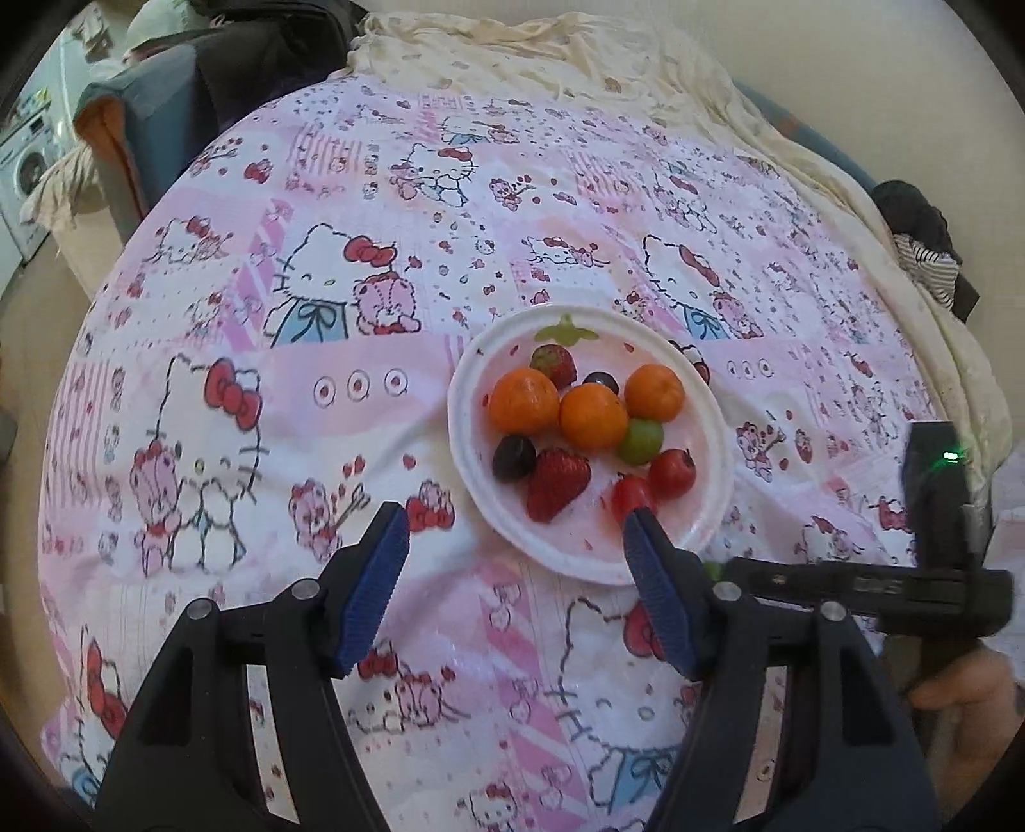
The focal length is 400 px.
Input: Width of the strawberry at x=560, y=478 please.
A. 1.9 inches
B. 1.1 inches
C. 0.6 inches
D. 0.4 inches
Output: B
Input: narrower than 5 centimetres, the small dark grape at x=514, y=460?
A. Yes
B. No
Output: A
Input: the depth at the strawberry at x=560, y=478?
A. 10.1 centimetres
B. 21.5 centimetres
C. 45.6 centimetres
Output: B
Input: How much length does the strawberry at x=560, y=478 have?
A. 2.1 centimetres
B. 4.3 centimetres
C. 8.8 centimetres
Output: B
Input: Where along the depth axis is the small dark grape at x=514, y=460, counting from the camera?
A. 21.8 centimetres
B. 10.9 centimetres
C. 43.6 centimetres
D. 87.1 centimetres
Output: A
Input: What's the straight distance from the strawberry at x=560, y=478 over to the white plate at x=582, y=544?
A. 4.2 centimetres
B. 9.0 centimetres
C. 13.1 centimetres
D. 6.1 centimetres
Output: A
